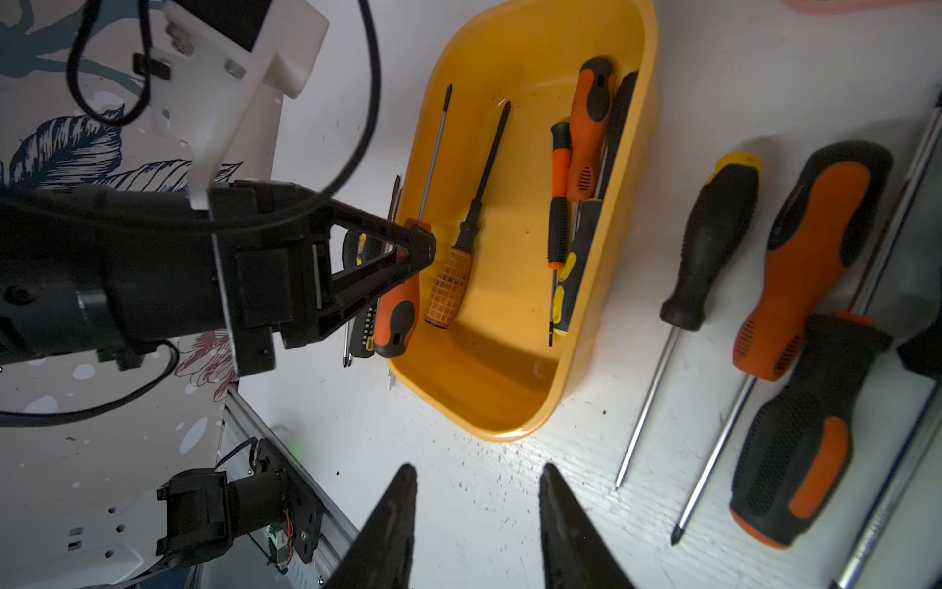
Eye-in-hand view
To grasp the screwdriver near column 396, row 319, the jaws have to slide left.
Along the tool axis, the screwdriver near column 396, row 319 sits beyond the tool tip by 11.8 centimeters.
